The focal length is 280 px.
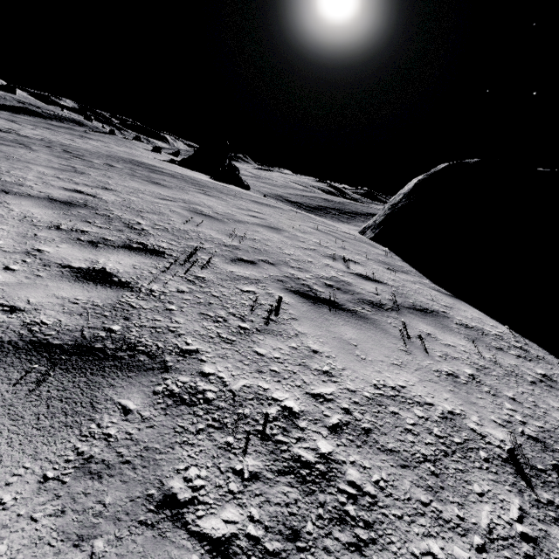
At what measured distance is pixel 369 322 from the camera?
128 inches

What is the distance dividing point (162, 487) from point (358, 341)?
6.75 ft

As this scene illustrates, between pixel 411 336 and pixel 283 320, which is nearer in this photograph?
pixel 283 320

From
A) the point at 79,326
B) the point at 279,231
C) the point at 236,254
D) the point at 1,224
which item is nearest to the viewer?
the point at 79,326

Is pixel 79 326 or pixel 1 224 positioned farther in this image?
pixel 1 224

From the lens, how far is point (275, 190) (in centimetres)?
7625

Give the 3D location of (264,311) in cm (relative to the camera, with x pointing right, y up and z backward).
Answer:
(-15, -32, -278)

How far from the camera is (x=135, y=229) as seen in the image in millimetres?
4242

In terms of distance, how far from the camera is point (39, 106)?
77.8m

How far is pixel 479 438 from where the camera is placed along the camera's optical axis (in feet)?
6.14

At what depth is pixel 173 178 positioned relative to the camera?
1238cm

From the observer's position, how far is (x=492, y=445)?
1835mm

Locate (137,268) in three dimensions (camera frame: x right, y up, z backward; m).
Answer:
(-1.49, 0.11, -2.93)

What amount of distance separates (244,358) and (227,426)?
0.60 meters

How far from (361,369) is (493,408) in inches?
44.0

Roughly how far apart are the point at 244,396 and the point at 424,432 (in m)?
1.16

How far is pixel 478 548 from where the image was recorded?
120cm

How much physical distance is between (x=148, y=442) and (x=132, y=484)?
0.18 meters

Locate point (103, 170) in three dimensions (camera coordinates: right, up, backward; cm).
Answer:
(-587, 363, -932)

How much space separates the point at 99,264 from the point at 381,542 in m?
3.01

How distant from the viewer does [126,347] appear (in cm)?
176

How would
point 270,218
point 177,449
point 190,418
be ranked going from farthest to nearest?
1. point 270,218
2. point 190,418
3. point 177,449

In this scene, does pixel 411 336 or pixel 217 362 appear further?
pixel 411 336
